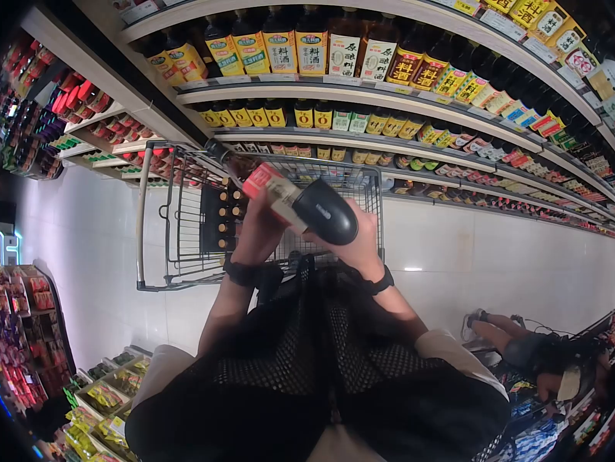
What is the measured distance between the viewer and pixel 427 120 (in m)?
0.65

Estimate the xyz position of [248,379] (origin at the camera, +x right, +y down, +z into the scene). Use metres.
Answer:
(-0.065, 0.157, 0.212)

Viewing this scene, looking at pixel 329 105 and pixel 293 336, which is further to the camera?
pixel 329 105

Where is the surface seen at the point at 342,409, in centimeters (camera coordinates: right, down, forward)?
(3.0, 16.8, 17.5)

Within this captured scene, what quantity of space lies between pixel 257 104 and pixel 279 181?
431 mm

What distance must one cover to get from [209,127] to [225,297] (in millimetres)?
704

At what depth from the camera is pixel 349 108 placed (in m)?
0.66

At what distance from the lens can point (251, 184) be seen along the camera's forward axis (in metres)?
0.38

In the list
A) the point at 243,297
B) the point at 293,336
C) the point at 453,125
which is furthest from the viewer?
the point at 453,125

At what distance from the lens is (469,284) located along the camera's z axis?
5.276 ft

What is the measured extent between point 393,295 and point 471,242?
1647 mm

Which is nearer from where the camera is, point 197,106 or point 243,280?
point 243,280

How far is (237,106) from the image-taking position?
66.6 cm

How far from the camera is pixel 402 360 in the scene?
0.24 m

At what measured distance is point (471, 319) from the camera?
4.703ft

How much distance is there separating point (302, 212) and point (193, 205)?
25.25 inches

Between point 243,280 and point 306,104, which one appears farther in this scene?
point 306,104

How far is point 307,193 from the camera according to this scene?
33.9 centimetres

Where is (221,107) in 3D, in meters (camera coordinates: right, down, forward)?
(-0.289, -0.406, 0.670)

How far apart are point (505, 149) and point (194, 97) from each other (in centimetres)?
110.8

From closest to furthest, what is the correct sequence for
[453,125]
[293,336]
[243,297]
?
[293,336] < [243,297] < [453,125]

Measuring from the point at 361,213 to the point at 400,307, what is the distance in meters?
0.20

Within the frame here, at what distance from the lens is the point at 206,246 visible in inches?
33.93
